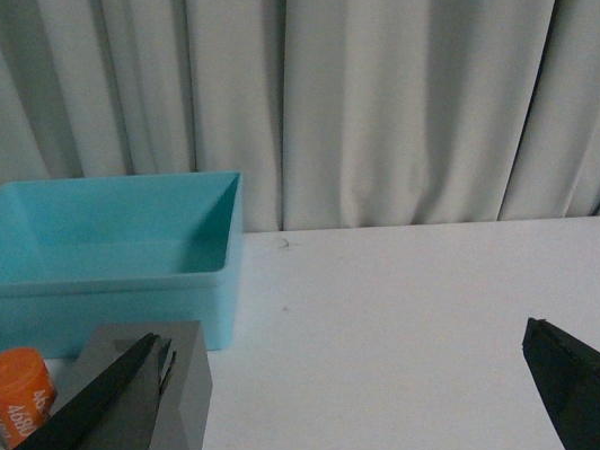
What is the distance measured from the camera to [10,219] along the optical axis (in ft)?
1.874

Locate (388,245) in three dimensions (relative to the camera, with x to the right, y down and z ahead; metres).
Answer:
(0.122, 0.028, 0.622)

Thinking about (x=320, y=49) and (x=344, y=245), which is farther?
(x=344, y=245)

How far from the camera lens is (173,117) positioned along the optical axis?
1.825 feet

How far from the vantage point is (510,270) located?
1.862ft

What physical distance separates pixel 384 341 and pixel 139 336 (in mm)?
243

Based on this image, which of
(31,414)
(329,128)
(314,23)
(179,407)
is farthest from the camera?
(329,128)

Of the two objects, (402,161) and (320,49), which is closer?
(320,49)

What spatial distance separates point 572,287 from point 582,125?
0.698 feet

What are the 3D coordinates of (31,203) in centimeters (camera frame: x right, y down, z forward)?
(-36.0, -2.9, 59.0)

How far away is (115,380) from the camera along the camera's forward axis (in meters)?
0.080

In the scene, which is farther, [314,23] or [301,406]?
[314,23]

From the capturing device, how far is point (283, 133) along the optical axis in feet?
1.891

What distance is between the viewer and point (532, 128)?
594mm

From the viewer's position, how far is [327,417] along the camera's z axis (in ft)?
1.261

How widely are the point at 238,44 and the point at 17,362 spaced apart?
0.389 meters

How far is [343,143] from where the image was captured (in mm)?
575

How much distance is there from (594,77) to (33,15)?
25.92 inches

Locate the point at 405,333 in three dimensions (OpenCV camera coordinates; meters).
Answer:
(0.111, 0.114, 0.473)

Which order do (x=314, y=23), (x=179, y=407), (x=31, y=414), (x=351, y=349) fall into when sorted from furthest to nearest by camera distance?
(x=314, y=23), (x=351, y=349), (x=31, y=414), (x=179, y=407)

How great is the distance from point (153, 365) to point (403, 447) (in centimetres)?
32.7

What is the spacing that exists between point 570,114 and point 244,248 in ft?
1.497

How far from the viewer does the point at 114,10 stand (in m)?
0.485
